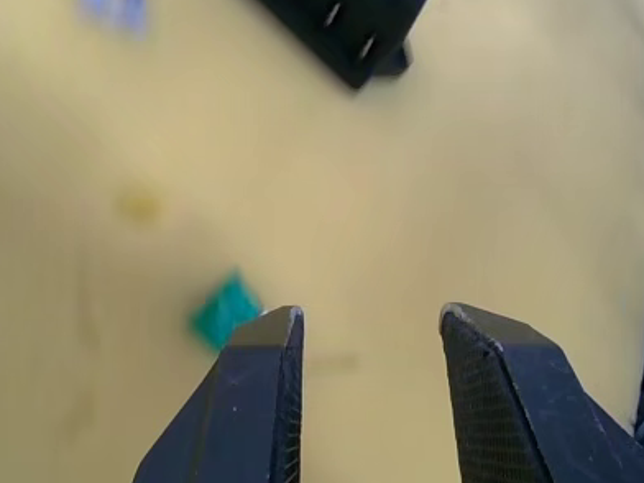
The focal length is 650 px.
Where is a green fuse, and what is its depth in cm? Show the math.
Location: (232, 306)
Edges: (199, 335), (250, 291)
Apparent size = √((250 - 199)² + (335 - 291)²) = 67 px
Physical size ≈ 1.6 cm
Depth = focal length · physical size / apparent size = 650 · 1.6 / 67 = 15.5 cm
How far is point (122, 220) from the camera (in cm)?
14.9
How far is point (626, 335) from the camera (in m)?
0.26
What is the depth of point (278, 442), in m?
0.07
